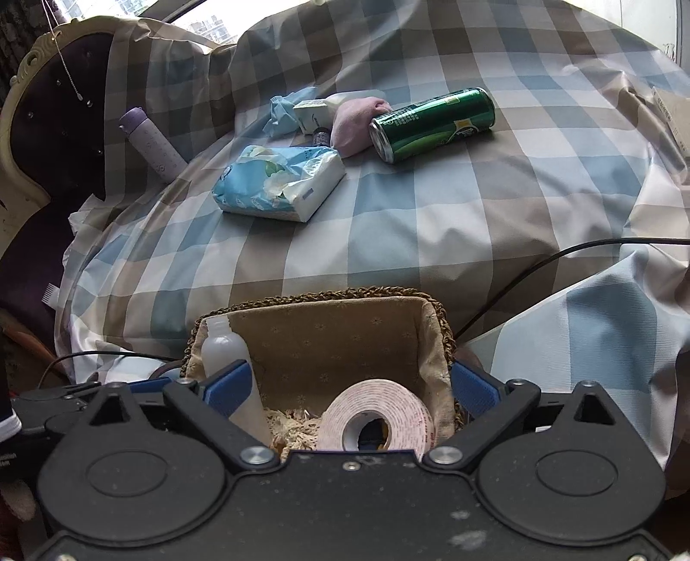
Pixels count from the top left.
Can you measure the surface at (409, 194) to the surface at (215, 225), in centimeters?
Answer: About 24.5 centimeters.
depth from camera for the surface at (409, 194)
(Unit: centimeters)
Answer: About 29.9 centimeters.
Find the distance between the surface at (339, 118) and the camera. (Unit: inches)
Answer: About 13.6 inches.
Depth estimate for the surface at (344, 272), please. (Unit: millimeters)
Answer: About 279 millimeters.
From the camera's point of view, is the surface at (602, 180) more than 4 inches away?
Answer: Yes.
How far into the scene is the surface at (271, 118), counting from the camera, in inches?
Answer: About 18.1 inches.
